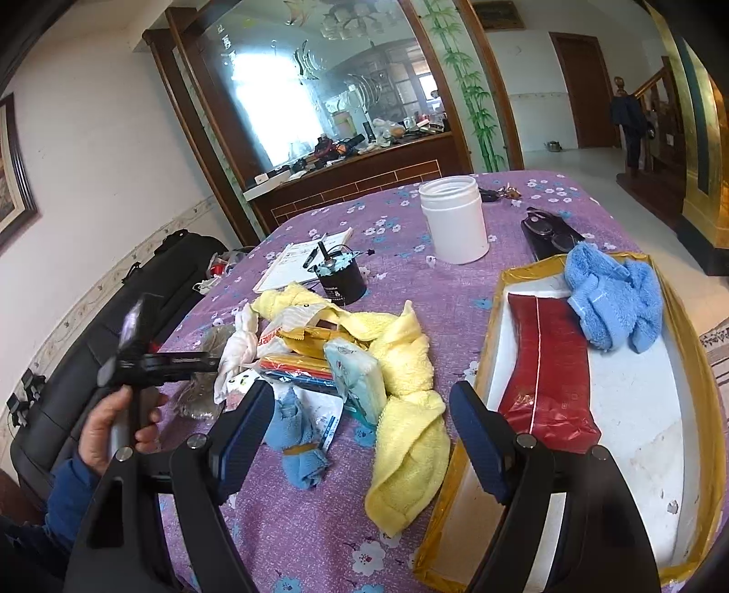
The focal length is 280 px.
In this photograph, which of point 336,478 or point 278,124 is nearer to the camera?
point 336,478

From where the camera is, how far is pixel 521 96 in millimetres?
2773

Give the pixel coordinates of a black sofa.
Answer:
(137, 292)

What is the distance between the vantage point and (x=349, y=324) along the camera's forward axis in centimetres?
26.6

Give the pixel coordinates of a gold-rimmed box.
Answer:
(638,420)

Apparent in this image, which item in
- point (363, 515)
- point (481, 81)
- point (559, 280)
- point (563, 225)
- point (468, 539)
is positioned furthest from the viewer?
point (481, 81)

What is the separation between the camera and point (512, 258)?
1.107 feet

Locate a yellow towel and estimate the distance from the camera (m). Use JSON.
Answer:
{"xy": [406, 402], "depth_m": 0.208}

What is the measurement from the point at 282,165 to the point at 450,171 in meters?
1.016

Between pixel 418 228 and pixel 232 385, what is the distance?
41.7 cm

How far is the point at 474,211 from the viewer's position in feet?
1.074

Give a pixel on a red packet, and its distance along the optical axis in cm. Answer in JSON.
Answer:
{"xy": [547, 365], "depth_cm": 17.7}

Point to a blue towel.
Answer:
(611, 301)

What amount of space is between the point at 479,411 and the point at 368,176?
4.369 ft

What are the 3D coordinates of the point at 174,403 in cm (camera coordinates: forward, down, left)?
(34.8, 14.7, 29.0)

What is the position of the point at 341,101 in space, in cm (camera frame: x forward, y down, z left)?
(118.6, -109.0, 10.3)

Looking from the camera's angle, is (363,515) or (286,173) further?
(286,173)

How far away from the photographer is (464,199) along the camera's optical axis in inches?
12.51

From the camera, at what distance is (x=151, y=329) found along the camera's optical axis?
0.262 metres

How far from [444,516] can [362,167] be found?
1347mm

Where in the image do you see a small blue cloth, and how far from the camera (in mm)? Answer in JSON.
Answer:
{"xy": [296, 438], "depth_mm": 196}

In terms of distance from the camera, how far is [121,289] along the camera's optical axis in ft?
3.624

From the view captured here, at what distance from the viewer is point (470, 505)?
14.1cm
